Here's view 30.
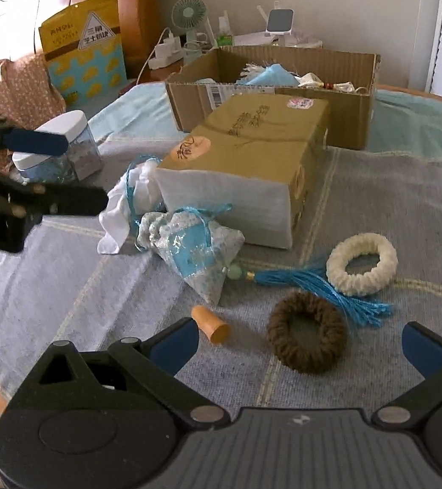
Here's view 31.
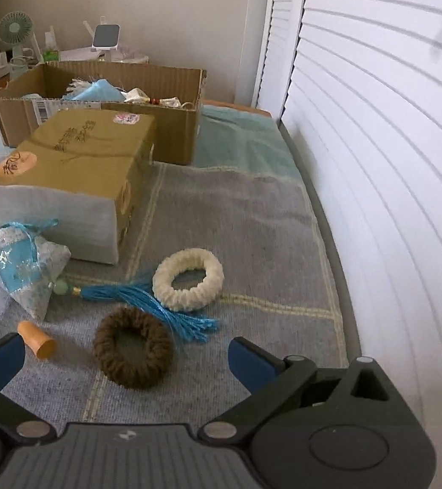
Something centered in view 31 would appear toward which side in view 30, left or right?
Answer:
Right
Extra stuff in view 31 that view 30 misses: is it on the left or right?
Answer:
Right
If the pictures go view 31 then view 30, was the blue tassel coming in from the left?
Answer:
Yes
